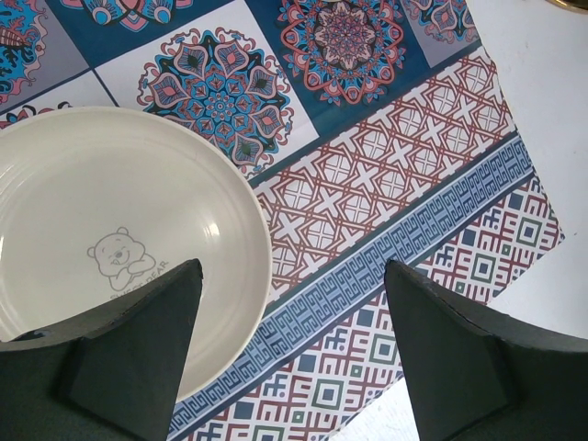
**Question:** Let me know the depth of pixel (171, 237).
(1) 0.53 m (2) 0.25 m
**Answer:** (2)

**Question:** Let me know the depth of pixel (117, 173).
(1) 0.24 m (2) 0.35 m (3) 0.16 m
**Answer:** (1)

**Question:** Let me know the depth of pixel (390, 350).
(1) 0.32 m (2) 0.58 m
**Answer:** (1)

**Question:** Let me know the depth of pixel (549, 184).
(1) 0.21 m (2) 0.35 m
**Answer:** (2)

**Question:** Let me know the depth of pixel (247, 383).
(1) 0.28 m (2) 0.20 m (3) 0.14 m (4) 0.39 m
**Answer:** (1)

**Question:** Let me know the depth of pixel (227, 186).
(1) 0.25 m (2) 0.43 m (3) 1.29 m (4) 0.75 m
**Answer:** (1)

